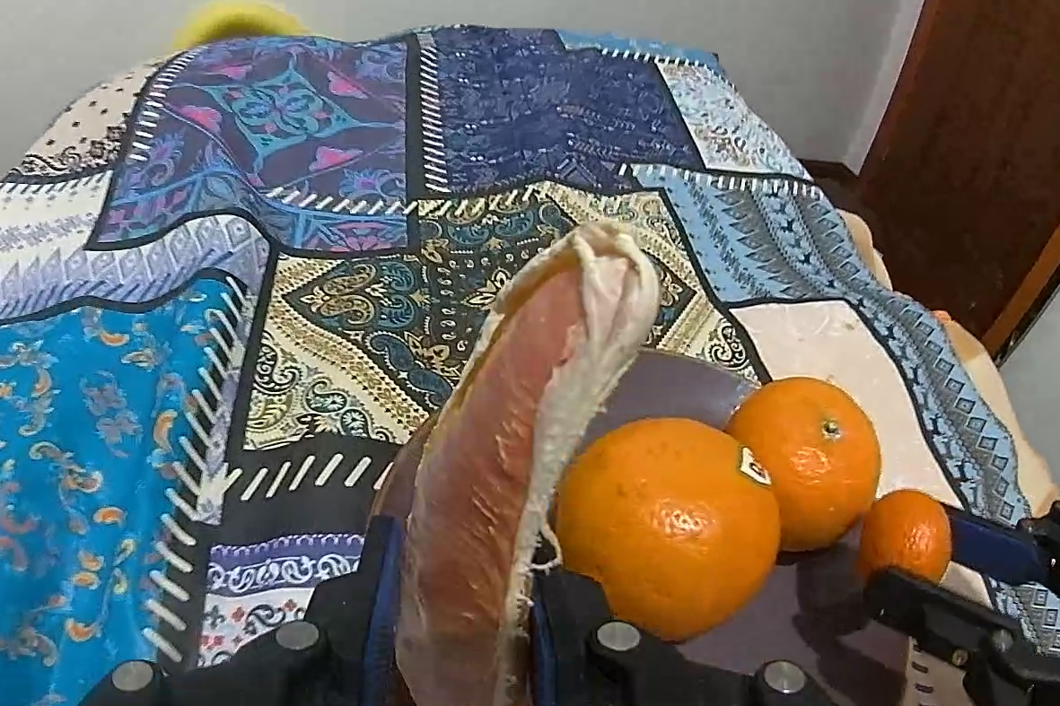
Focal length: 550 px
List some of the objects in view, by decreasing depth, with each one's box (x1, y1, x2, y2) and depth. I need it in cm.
1. large orange: [727, 377, 880, 552], 15.2 cm
2. large orange: [555, 419, 779, 641], 12.8 cm

